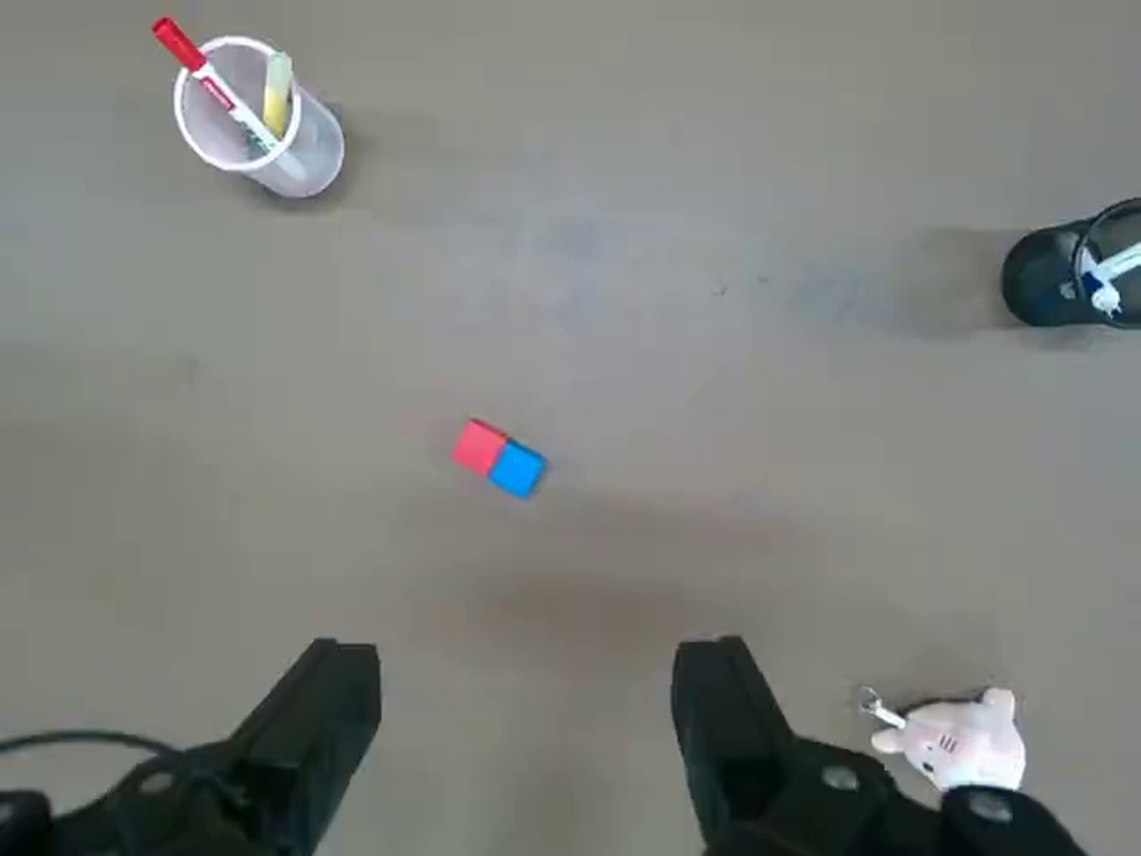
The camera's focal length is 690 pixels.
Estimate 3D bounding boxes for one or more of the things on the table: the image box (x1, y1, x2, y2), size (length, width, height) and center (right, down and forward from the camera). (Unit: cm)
- white plush keychain: [859, 687, 1025, 792]; [12.8, 6.5, 6.8]; [32.3, 26.1, 57.6] cm

